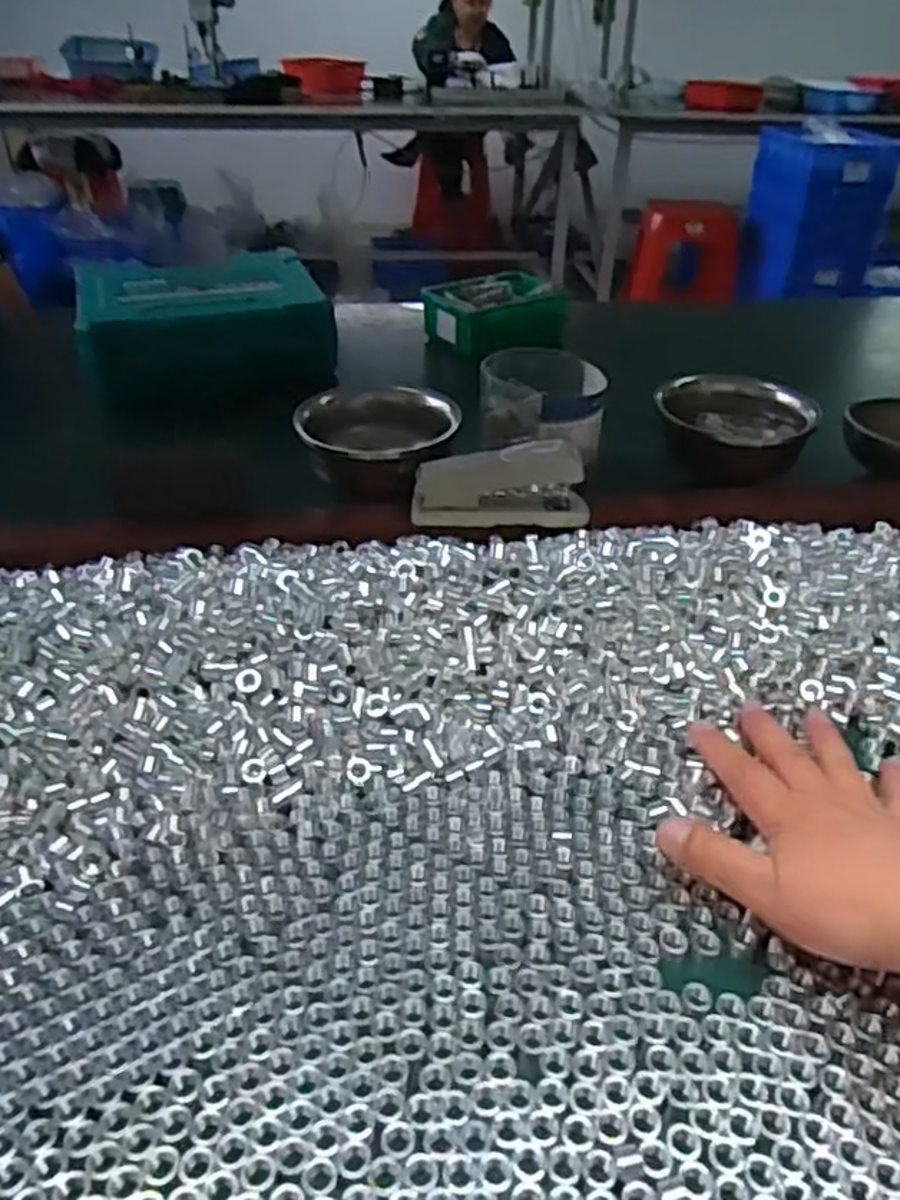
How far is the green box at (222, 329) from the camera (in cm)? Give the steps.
Endpoints: (77, 339), (336, 323)
Real span: about 27.4 cm
Span in pixels = sqrt((336 - 77)^2 + (339 - 323)^2) = 259 px
Focal length: about 850 px
Depth = focal length * real span / span in pixels = 850 * 27.4 / 259 = 89.9 cm
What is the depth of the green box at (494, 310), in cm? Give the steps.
Endpoints: (423, 328), (566, 302)
Real span: about 16.7 cm
Span in pixels = sqrt((566 - 423)^2 + (328 - 302)^2) = 145 px
Depth = focal length * real span / span in pixels = 850 * 16.7 / 145 = 97.9 cm
